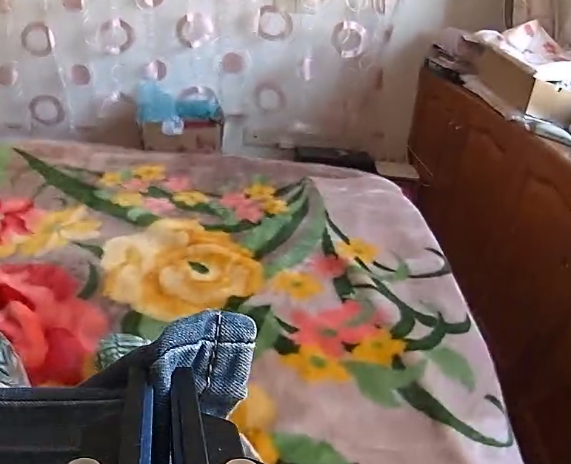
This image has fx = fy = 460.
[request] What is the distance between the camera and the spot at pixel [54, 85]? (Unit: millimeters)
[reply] Approximately 1582mm.
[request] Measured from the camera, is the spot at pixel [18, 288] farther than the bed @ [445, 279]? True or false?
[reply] false
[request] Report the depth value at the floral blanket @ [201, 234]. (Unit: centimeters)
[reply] 89.0cm.
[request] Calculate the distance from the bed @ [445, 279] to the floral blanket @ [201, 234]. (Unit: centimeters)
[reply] About 49.0cm apart.
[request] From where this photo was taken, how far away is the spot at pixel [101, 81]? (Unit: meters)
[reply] I'd estimate 1.616m.
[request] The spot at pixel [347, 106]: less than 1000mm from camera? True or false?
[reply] false
